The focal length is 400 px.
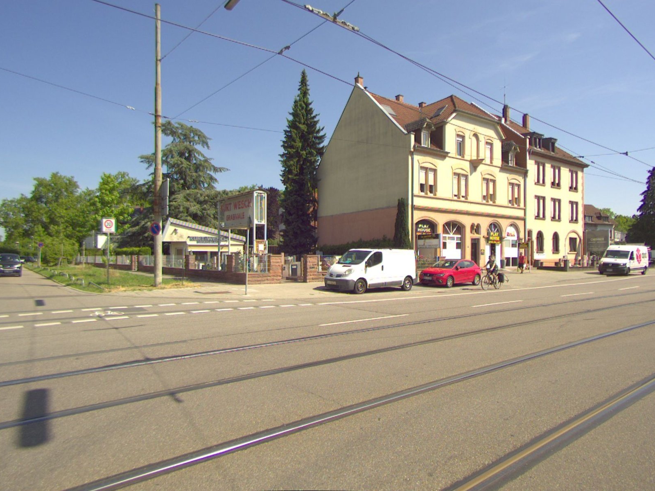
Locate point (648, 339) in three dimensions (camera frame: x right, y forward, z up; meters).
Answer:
(5.69, 7.44, -1.61)

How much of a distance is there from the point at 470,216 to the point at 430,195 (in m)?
5.45

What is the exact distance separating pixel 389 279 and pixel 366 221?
15.9 m

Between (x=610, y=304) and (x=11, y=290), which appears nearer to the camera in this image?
(x=610, y=304)

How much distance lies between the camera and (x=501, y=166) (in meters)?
38.3

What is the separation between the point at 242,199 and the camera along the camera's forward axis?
2089 cm

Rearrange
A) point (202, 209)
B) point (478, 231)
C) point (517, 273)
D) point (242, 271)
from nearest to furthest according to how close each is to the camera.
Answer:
point (242, 271)
point (517, 273)
point (478, 231)
point (202, 209)

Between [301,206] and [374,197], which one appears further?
[301,206]

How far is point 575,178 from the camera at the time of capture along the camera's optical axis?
47.0m

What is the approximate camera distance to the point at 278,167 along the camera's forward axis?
39.1 metres

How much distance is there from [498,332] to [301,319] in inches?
160

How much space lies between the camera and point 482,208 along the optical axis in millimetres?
36521

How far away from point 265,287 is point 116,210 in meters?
13.1

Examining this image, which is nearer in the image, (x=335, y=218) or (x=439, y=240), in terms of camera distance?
(x=439, y=240)

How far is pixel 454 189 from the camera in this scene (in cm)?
3453

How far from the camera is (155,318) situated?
29.3ft

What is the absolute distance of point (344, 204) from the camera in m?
37.0

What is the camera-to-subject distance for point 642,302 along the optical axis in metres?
12.7

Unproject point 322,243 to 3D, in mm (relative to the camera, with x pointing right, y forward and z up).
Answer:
(-470, 37831, 177)

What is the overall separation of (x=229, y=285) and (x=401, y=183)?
712 inches

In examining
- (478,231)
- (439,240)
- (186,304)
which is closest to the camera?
(186,304)

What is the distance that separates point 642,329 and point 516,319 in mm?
2215

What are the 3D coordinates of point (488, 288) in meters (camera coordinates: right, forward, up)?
(7.43, 19.04, -1.91)
